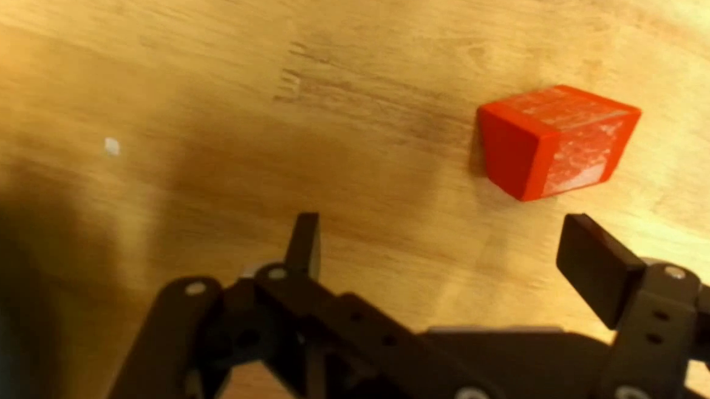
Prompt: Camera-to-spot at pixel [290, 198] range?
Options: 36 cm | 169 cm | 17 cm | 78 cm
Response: 17 cm

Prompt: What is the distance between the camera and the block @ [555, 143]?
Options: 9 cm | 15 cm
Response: 15 cm

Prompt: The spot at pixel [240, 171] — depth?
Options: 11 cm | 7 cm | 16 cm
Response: 16 cm

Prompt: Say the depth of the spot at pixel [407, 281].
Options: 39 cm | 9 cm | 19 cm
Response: 19 cm

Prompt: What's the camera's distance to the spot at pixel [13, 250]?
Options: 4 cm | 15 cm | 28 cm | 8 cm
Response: 15 cm

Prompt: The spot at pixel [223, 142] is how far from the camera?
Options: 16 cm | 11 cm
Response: 16 cm

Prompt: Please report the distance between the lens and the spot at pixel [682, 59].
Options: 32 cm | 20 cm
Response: 20 cm

